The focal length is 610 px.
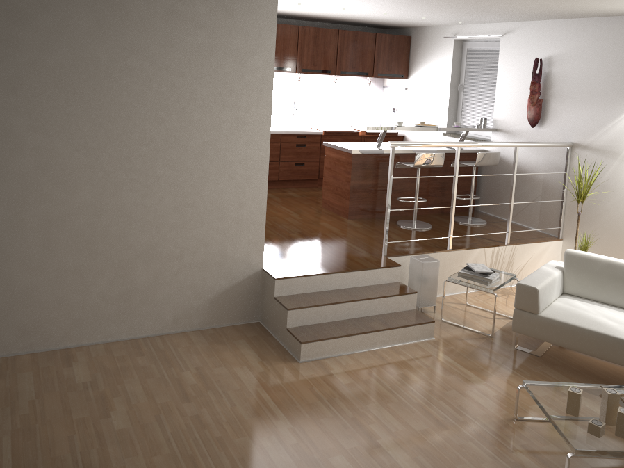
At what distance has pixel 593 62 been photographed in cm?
610

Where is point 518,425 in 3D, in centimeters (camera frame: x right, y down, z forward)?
(127, 115, 403)

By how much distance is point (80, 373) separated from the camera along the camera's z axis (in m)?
4.21

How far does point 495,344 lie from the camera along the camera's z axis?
513cm

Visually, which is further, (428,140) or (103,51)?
(428,140)

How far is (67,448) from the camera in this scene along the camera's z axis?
3.46 metres

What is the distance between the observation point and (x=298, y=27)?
780 cm

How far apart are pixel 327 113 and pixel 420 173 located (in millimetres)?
2791

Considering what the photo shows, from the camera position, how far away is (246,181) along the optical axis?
4.83m

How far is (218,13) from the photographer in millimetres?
4356

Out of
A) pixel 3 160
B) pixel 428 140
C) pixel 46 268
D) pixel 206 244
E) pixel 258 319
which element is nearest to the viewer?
pixel 3 160

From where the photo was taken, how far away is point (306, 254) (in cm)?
556

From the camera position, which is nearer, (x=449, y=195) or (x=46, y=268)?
(x=46, y=268)

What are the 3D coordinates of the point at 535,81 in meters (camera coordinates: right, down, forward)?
(2.48, -1.68, 6.64)

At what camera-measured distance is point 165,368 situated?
14.3 feet

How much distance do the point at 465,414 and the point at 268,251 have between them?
2219 millimetres

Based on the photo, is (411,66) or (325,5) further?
(411,66)

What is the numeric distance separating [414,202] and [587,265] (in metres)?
2.09

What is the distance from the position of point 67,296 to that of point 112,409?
1006 mm

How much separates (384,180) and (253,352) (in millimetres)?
3030

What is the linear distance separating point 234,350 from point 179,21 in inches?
96.7

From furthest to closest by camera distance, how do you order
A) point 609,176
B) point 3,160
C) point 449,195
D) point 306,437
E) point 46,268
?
point 449,195
point 609,176
point 46,268
point 3,160
point 306,437

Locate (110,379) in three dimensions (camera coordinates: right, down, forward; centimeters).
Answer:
(-132, 94, 417)
